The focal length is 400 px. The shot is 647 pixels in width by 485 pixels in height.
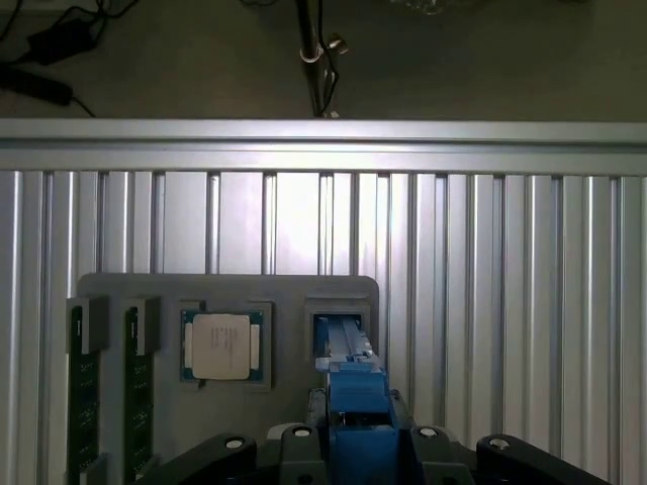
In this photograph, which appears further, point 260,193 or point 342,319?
point 260,193

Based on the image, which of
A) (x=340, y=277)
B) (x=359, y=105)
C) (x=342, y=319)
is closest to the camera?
(x=342, y=319)

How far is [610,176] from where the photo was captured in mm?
274

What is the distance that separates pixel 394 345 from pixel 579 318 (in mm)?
129

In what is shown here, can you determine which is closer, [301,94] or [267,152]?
[267,152]

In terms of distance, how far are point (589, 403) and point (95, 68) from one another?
4.415ft

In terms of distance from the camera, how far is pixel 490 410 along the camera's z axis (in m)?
0.270

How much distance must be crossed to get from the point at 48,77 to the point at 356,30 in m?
0.889

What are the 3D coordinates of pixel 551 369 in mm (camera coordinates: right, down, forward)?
(157, 84, 271)

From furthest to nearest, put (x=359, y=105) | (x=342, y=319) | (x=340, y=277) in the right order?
(x=359, y=105), (x=340, y=277), (x=342, y=319)

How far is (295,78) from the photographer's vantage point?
1.109 metres

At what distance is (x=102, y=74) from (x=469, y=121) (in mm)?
1192

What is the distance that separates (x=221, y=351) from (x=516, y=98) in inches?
44.19

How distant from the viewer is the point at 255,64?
111.4 cm

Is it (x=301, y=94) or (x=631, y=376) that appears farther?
(x=301, y=94)

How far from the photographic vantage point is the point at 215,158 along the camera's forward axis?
0.278 meters

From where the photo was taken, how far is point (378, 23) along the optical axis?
3.583ft

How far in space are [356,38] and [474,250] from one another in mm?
1001

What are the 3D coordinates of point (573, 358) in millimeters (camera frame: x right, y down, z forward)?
(172, 76, 271)

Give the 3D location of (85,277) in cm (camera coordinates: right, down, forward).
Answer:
(-16.2, 2.1, 27.0)

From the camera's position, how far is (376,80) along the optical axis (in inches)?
42.69

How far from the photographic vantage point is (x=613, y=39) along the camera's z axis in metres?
1.088

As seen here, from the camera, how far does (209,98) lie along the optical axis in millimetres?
1112
